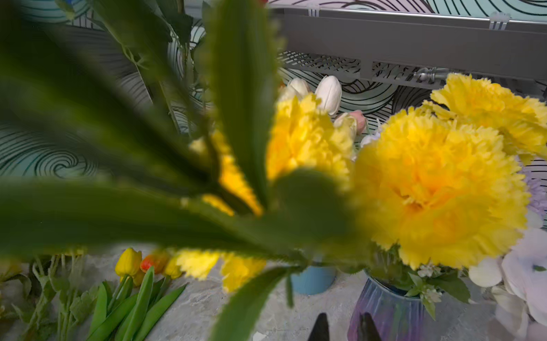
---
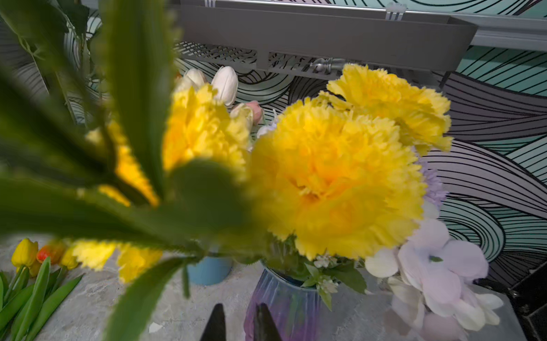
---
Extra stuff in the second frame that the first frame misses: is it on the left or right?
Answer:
right
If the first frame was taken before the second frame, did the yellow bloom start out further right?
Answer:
yes
